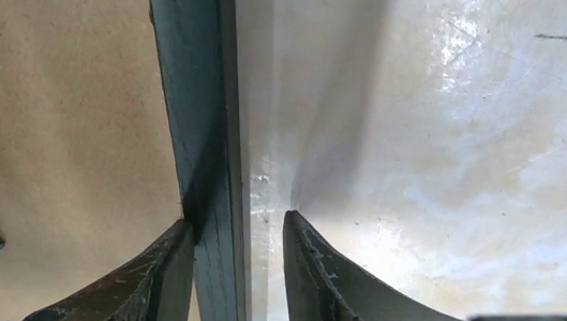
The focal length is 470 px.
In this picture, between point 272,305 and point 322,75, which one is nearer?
point 322,75

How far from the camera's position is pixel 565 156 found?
120 mm

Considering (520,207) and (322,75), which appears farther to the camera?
(520,207)

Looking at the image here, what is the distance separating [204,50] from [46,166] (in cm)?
6.8

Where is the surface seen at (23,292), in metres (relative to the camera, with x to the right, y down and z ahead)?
(-0.113, 0.057, 0.192)

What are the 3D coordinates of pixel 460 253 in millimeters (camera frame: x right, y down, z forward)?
(56, 29, 151)

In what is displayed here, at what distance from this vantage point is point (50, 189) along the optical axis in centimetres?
14.3

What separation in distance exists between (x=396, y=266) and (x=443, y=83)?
0.073 m

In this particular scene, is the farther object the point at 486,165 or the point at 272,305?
the point at 272,305

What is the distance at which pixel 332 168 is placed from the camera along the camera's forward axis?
132 mm

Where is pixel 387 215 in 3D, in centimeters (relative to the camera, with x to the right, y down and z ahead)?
(3.1, 1.6, 14.2)

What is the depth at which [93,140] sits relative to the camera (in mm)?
127

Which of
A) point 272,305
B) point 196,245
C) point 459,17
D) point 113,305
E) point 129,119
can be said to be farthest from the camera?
point 272,305

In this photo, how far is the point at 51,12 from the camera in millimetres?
103

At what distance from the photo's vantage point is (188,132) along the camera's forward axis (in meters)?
0.123

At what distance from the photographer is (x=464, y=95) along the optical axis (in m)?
0.111

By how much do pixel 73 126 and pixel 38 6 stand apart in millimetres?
35

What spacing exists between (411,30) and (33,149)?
10.9 centimetres

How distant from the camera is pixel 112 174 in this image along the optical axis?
5.35 inches

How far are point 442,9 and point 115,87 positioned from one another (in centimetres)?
7.8

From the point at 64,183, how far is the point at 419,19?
11.2 centimetres

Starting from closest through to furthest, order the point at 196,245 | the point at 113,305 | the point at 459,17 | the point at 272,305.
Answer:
the point at 113,305
the point at 459,17
the point at 196,245
the point at 272,305

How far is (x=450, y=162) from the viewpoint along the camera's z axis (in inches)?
4.95
